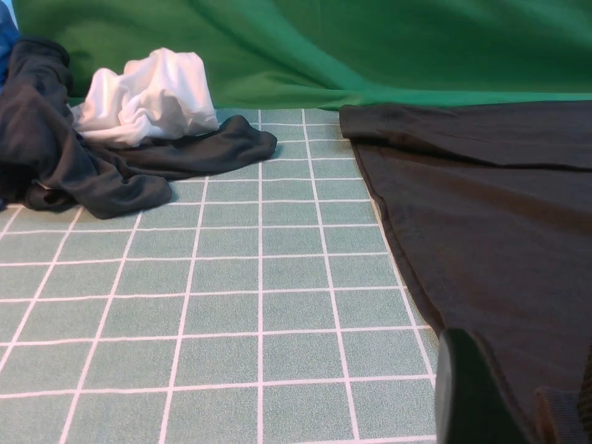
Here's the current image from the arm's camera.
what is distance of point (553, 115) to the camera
The camera is 0.618 m from point (553, 115).
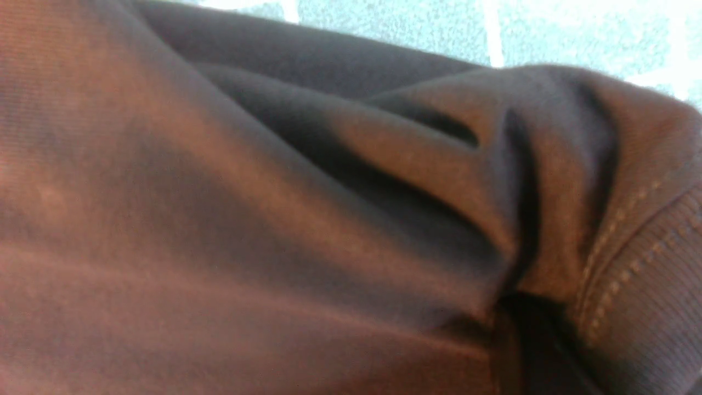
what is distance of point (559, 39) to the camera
The camera is 0.127 m from point (559, 39).
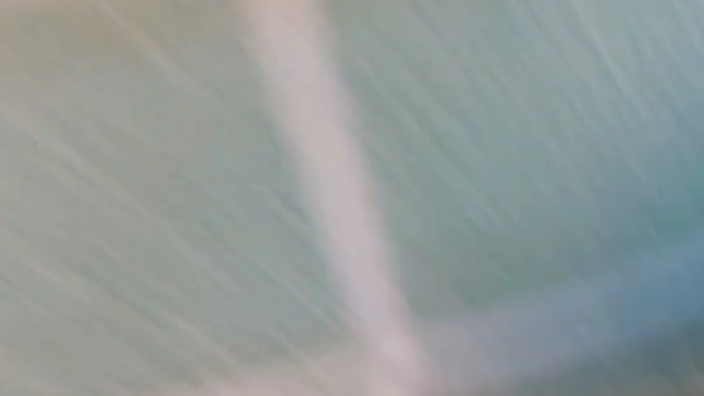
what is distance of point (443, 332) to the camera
The camera is 0.102 m from point (443, 332).
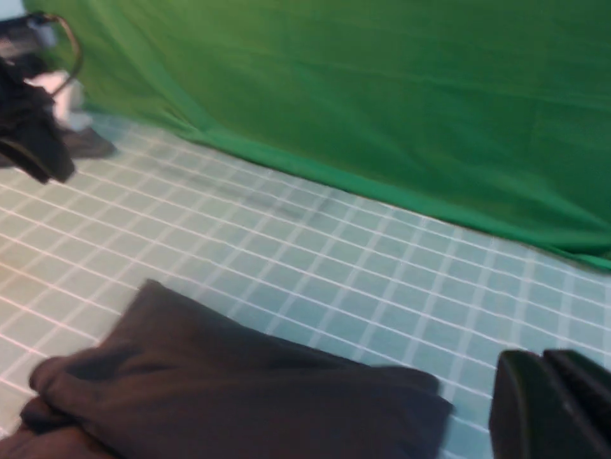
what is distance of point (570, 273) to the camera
The camera is 0.730 m from point (570, 273).
